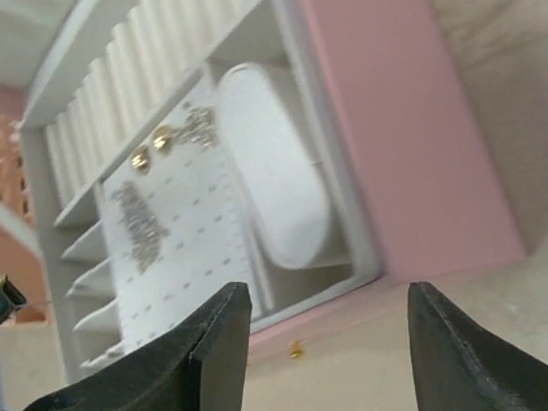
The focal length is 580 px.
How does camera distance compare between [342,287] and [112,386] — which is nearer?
[112,386]

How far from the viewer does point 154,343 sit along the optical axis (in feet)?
0.338

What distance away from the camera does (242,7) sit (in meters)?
0.197

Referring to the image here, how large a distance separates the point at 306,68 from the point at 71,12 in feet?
0.568

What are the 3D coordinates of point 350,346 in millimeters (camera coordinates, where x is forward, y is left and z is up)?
(269, -36, -67)

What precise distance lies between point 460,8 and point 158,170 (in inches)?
5.44

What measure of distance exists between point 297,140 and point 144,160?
0.108 metres

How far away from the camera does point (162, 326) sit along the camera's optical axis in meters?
0.241

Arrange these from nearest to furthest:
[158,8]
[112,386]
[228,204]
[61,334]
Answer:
1. [112,386]
2. [228,204]
3. [158,8]
4. [61,334]

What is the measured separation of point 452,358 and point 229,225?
127 mm

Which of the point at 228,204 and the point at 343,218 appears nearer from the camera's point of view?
the point at 343,218

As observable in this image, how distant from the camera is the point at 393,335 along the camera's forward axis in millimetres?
249

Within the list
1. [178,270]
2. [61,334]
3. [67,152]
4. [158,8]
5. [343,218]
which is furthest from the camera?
[67,152]

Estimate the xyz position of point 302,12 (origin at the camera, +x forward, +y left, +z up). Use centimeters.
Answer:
(17.2, -0.9, 5.6)

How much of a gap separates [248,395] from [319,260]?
197 mm

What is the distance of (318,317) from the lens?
173 millimetres

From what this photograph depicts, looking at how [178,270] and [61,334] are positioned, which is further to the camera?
[61,334]

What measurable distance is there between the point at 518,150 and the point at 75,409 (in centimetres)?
18.0

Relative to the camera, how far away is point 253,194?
184mm

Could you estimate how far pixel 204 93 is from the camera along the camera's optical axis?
22.3cm

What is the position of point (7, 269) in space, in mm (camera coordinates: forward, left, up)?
(441, 194, -47)

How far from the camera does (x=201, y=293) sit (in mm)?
220

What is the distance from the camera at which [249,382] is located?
1.083 ft
